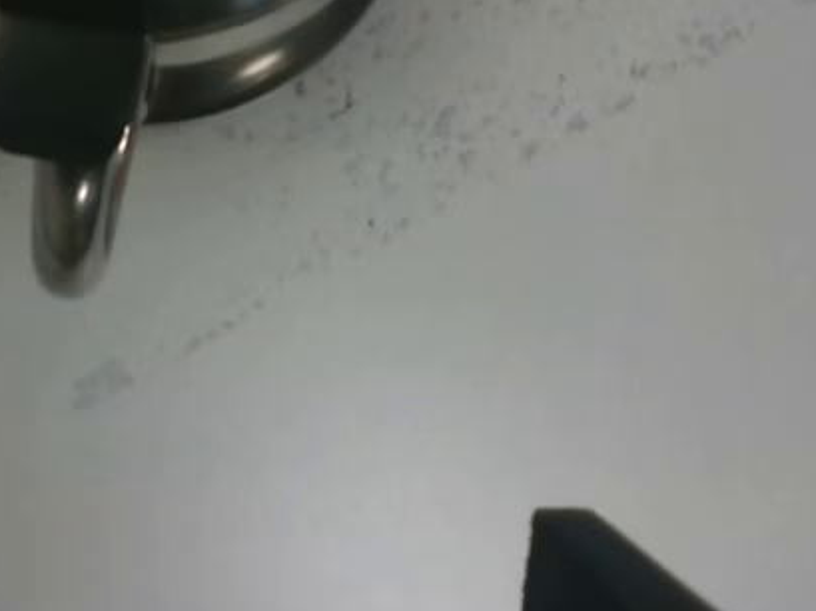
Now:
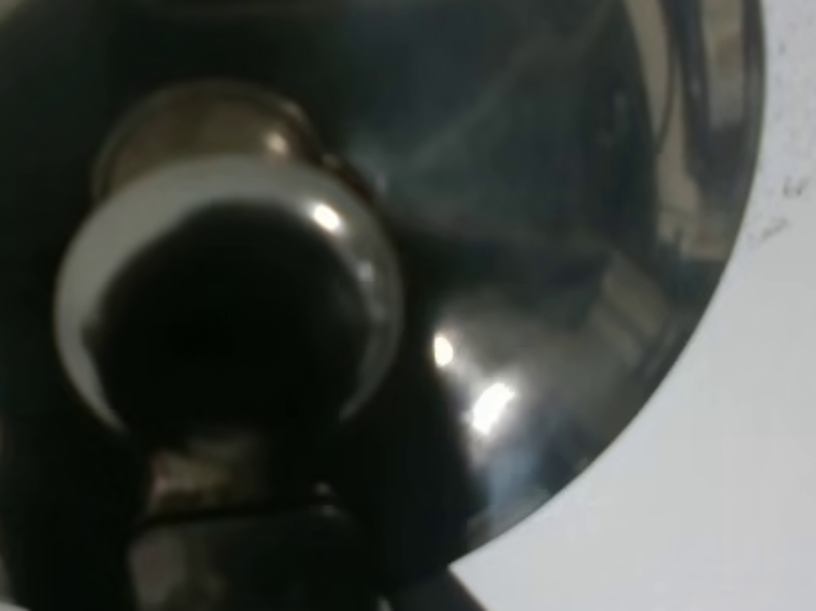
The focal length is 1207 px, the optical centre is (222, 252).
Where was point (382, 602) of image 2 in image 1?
on the gripper
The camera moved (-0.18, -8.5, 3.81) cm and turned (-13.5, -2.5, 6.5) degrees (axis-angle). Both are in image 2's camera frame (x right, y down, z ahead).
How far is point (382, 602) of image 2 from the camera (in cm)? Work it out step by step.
In image 1: it moves with the camera, so can't triangulate
Depth ≈ 9.5 cm
